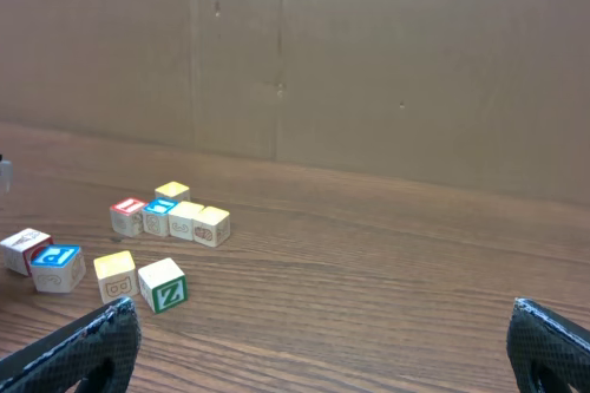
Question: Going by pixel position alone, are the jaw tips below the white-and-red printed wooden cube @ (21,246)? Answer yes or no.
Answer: Yes.

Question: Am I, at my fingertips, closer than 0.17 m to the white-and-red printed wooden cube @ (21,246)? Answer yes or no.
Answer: No.

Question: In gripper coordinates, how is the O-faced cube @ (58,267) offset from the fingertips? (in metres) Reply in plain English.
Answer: In the tool frame, the offset from the fingertips to the O-faced cube @ (58,267) is 0.229 m to the left, 0.136 m down and 0.194 m forward.

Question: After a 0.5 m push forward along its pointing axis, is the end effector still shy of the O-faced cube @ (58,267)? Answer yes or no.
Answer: No.

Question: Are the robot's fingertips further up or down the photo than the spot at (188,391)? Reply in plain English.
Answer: The robot's fingertips are further up in the photo.

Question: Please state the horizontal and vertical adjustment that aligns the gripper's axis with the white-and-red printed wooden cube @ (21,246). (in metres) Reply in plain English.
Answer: To center the white-and-red printed wooden cube @ (21,246) on the tool axis, the gripper moves 0.278 m to the left and 0.131 m down.

